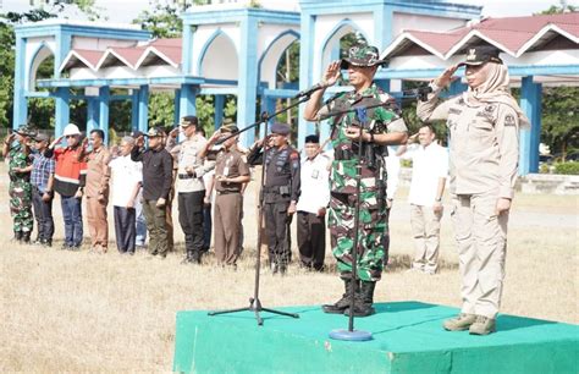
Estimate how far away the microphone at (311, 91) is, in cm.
817.2
